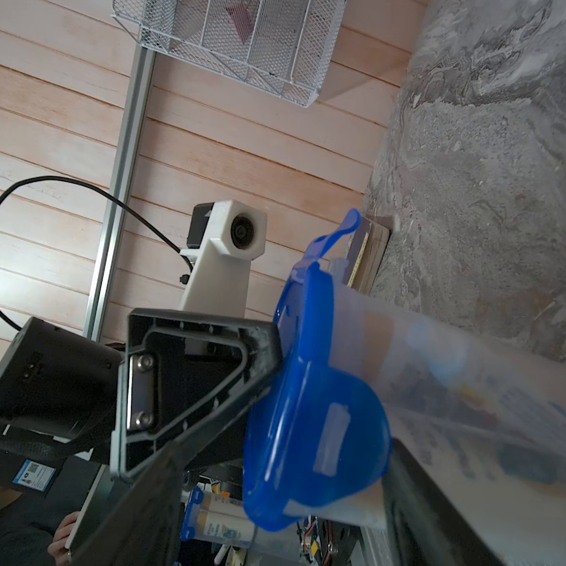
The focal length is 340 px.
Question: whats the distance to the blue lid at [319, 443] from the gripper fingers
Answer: 12 millimetres

